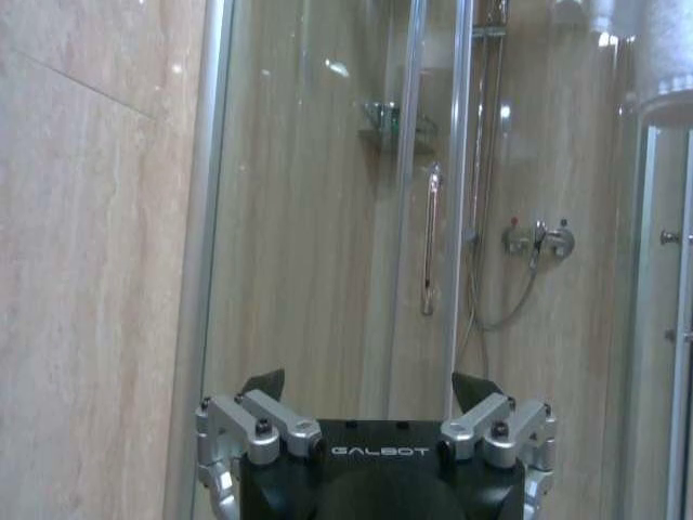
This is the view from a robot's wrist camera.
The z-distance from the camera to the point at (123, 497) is 20.9 inches.
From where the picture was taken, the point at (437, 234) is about 18.3 inches away.
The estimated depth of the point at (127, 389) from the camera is 20.7 inches.
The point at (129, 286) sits 20.4 inches from the camera.
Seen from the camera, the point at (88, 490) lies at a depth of 19.2 inches.
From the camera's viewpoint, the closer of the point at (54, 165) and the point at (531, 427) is the point at (531, 427).
